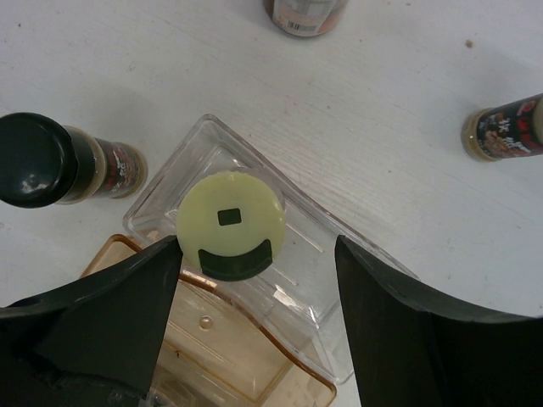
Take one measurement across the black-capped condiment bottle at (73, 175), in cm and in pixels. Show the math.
Physical size ≈ 3.5 cm
Opposite edges: (73, 127), (73, 203)
Size in the image = 203 - 127 = 76 px
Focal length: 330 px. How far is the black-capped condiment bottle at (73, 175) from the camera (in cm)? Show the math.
Distance from the camera = focal length * physical size / size in the image = 330 * 3.5 / 76 = 15.2 cm
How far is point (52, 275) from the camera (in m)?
0.24
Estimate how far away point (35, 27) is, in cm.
23.3
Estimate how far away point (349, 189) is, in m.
0.25
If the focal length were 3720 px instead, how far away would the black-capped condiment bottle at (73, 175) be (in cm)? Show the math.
Distance from the camera = focal length * physical size / size in the image = 3720 * 3.5 / 76 = 171.3 cm
